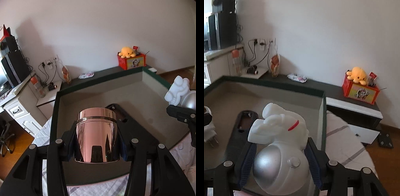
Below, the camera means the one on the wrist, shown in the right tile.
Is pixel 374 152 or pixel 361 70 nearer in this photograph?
pixel 361 70

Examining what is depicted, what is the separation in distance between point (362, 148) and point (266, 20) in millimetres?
1228

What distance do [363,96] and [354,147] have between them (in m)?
0.908

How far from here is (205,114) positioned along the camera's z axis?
0.120 m

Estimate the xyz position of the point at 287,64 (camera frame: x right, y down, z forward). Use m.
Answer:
(-0.136, -0.342, 1.188)

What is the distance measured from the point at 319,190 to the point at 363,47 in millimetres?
1198

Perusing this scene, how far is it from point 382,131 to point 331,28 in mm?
1322

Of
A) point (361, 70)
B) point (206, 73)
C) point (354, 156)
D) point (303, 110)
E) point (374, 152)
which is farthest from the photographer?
point (374, 152)

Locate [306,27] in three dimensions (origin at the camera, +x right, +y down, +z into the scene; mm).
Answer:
(71, -645, 976)

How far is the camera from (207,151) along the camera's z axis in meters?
0.146

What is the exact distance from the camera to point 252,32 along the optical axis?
105.1 cm

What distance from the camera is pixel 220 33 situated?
2.529 feet

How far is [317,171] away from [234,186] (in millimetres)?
56

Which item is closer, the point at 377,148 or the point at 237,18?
the point at 237,18

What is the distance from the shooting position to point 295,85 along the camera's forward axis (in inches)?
10.77

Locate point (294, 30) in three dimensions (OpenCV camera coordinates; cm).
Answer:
(-3.8, -63.4, 100.4)

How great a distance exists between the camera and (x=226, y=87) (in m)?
0.292

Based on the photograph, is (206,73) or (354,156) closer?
(354,156)

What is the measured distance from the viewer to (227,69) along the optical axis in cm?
96.0

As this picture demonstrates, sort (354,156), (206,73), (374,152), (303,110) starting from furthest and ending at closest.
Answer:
(374,152), (206,73), (303,110), (354,156)

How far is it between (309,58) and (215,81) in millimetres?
979

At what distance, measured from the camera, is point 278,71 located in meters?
1.183

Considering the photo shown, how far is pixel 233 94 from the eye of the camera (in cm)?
29.6
